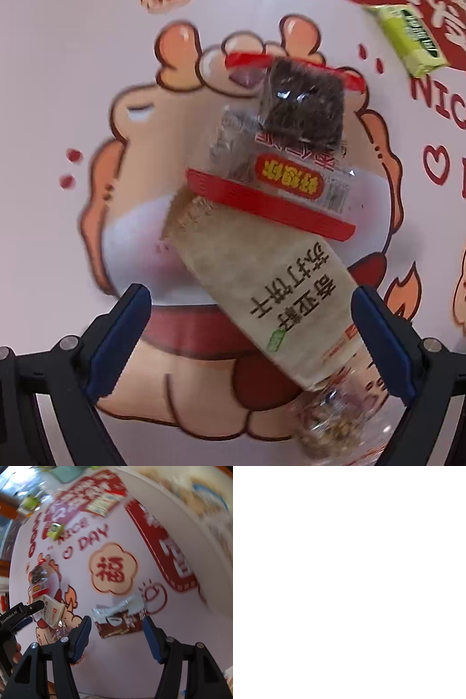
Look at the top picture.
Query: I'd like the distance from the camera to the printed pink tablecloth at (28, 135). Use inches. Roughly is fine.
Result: 5
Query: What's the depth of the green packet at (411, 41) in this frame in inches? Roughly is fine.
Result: 5
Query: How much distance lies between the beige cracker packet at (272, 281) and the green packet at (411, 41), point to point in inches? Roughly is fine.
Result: 7
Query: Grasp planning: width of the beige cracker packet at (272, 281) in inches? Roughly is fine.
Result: 2
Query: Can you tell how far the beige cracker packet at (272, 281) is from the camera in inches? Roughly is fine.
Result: 5
